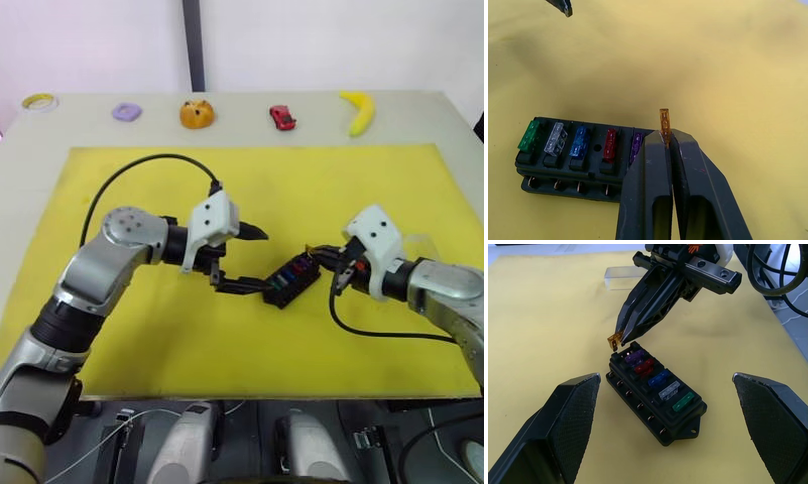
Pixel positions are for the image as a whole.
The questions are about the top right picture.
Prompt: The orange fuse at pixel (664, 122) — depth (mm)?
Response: 106

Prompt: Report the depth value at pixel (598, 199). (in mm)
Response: 120

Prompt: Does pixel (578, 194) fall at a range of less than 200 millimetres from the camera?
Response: Yes.

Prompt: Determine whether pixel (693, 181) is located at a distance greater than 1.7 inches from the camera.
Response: Yes.

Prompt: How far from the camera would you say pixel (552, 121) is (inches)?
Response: 4.8

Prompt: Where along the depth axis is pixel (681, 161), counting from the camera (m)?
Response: 0.069

